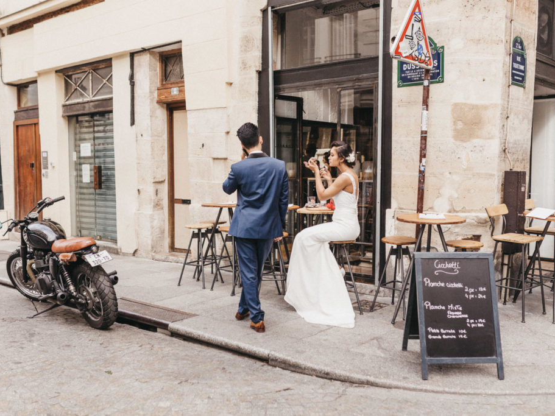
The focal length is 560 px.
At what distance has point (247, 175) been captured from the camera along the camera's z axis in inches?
208

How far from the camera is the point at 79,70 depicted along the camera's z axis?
10.8 metres

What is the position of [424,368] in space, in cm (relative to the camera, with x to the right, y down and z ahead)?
(111, 121, 420)

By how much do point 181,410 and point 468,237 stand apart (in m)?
3.92

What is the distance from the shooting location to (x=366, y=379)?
4.21 m

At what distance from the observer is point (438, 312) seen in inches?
170

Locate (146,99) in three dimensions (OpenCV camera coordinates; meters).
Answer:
(-2.24, -1.86, 9.49)

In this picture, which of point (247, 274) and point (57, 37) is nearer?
point (247, 274)

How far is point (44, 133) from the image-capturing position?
11.5 m

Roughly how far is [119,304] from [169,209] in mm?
3478

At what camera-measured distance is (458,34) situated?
616 cm

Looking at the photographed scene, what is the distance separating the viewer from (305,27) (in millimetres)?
7802

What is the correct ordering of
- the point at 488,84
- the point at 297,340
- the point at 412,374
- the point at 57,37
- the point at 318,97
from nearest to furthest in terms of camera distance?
the point at 412,374 < the point at 297,340 < the point at 488,84 < the point at 318,97 < the point at 57,37

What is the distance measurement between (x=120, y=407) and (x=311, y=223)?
3806 millimetres

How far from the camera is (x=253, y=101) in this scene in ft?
26.4

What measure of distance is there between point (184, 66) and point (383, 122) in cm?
360

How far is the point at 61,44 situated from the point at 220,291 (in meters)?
6.61

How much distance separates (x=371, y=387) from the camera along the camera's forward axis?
4180mm

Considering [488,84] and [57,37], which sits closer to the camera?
[488,84]

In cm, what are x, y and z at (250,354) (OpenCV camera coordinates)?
(-24, 129, 487)

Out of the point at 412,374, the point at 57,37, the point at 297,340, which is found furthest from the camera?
the point at 57,37

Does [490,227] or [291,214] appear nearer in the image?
[490,227]

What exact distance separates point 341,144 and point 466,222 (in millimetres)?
1733
